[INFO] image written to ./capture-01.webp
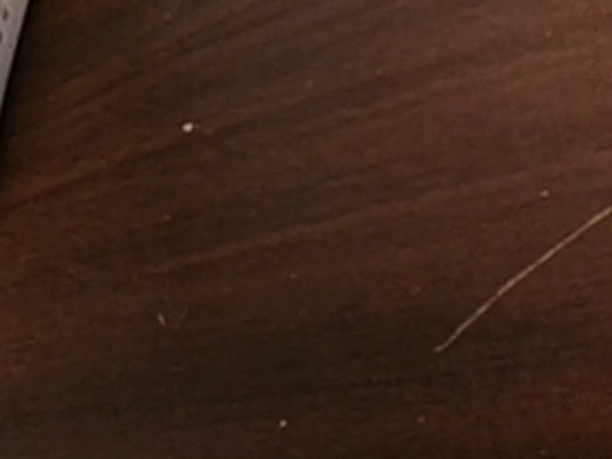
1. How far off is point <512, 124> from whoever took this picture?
about 6.5 inches
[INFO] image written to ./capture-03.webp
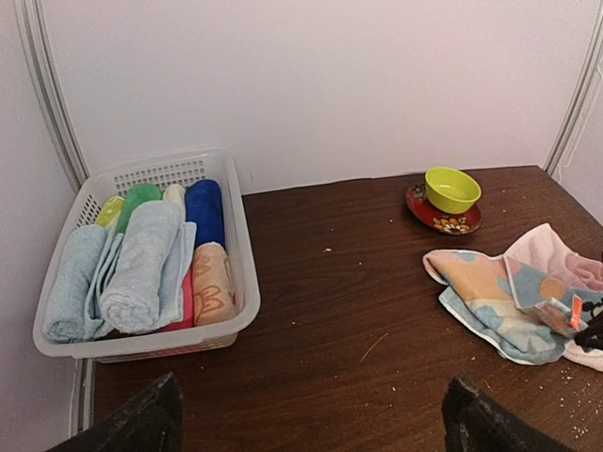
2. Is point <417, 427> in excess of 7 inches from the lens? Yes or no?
yes
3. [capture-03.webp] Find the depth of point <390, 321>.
about 16.0 inches
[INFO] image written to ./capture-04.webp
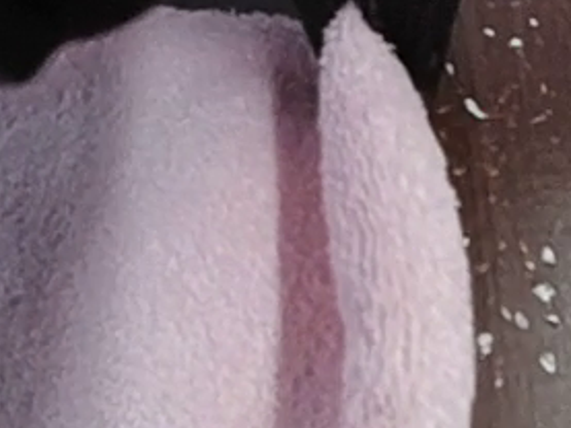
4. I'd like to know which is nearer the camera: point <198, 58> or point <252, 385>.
point <252, 385>
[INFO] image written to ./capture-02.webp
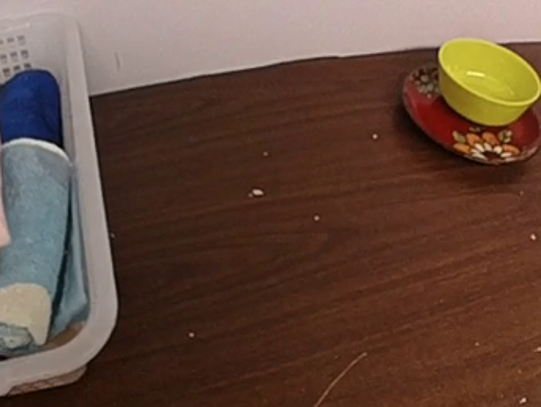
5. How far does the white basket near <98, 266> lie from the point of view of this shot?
about 10.7 inches
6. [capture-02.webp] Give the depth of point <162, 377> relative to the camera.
about 13.4 inches
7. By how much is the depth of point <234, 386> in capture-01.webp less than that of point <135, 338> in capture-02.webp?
7.4 inches
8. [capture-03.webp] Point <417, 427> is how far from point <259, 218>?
about 16.0 inches
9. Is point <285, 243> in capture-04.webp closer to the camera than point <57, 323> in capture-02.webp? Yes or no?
yes
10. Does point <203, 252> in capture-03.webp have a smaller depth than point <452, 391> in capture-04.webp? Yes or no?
no
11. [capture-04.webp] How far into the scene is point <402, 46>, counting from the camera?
about 4.8 inches
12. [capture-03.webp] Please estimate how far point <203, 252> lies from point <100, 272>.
about 5.4 inches
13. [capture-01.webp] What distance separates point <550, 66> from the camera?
about 6.6 inches
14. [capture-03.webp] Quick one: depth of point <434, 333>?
about 15.4 inches
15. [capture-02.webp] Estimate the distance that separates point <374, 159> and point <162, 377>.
about 10.8 inches
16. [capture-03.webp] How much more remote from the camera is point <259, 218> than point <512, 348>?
about 7.4 inches
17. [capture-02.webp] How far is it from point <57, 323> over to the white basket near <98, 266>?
about 1.6 inches
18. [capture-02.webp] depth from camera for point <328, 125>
about 20.3 inches
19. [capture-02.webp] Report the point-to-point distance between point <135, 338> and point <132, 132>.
about 8.4 inches
